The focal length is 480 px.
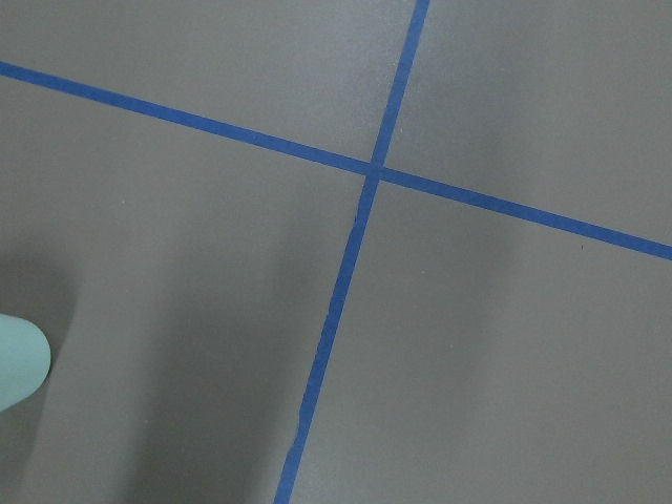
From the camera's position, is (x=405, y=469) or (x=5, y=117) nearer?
(x=405, y=469)

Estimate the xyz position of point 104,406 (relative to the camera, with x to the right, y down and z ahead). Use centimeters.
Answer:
(-15.9, 10.8, 33.3)

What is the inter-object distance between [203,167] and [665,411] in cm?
37.4

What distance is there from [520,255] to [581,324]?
0.07 meters

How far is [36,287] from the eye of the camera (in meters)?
0.34

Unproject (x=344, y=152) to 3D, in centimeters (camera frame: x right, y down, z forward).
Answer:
(0.6, -7.2, 35.9)

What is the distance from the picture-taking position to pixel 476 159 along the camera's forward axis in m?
0.36

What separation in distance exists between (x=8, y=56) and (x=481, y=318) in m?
0.40

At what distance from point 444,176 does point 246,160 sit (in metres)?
0.15

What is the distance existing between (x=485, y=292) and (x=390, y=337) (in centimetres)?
7.6

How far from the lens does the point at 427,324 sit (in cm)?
34.5

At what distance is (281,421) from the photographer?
0.34 m

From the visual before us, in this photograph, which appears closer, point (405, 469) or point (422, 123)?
point (405, 469)

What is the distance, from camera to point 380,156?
35.9 cm

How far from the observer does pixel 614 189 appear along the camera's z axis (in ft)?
1.18

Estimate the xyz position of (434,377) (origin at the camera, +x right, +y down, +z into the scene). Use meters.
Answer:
(0.069, 0.090, 0.340)

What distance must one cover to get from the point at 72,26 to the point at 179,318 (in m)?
0.24

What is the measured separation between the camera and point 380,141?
14.20 inches

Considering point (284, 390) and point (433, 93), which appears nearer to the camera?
point (284, 390)

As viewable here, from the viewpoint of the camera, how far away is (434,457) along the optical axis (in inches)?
13.16

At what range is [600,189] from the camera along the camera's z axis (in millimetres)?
359
